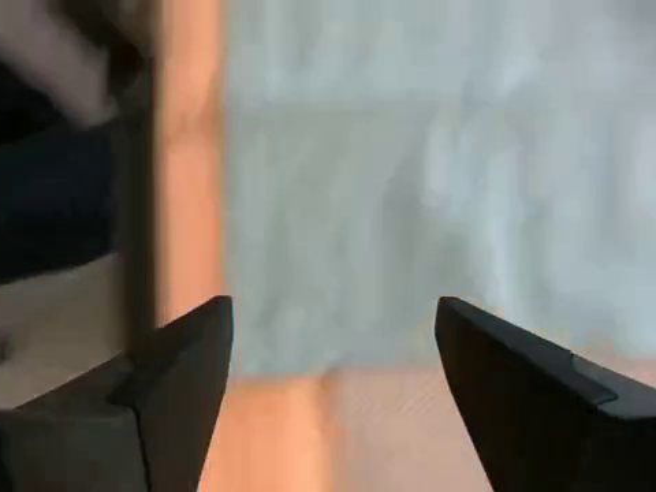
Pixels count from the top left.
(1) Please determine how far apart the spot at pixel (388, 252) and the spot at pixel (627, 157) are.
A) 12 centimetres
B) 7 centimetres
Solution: A) 12 centimetres
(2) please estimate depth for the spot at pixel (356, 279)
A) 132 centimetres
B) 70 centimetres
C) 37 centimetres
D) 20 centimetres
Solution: D) 20 centimetres
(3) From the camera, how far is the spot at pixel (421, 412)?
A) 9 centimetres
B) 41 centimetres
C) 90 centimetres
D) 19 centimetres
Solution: D) 19 centimetres
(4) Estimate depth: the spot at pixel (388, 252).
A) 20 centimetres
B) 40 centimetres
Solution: A) 20 centimetres
